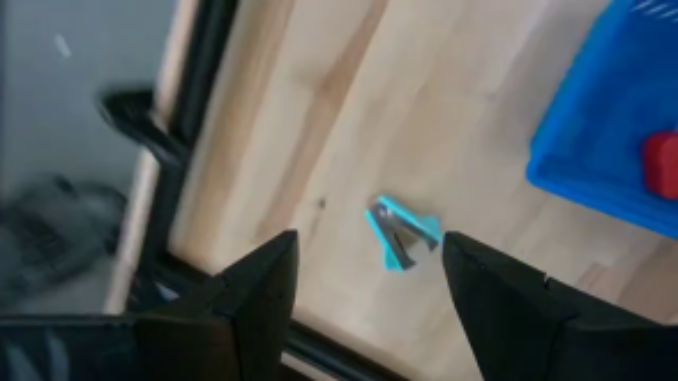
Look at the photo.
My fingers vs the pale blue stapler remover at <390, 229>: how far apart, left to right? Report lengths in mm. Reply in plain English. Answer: The arm's lateral step to align the jaws with the pale blue stapler remover at <390, 229> is 27 millimetres right.
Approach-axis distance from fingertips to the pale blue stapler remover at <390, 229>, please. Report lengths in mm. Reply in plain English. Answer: Along the gripper's pointing direction, the pale blue stapler remover at <390, 229> lies ahead of the fingertips by 143 millimetres.
